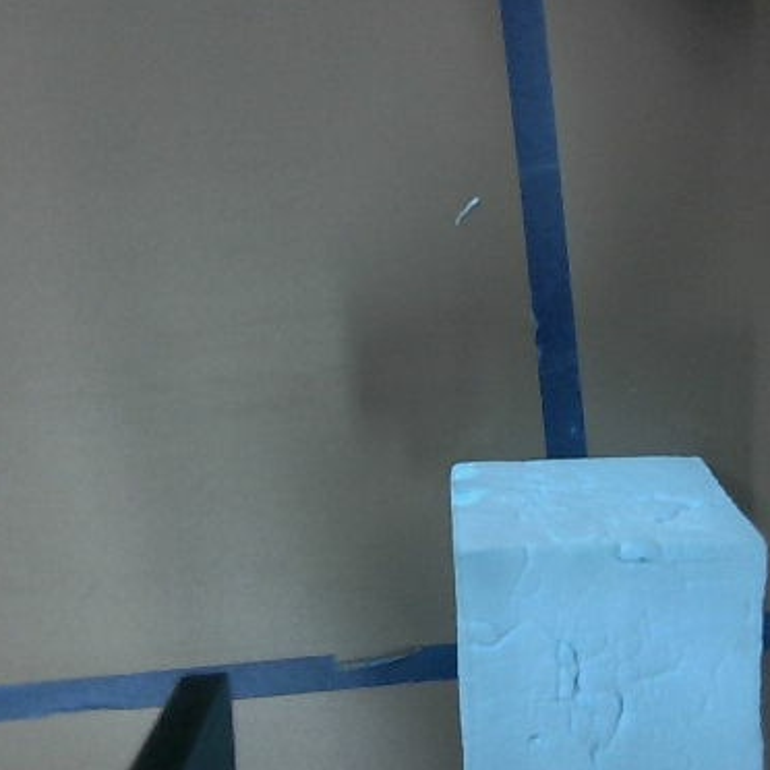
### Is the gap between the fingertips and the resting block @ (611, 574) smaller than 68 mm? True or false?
True

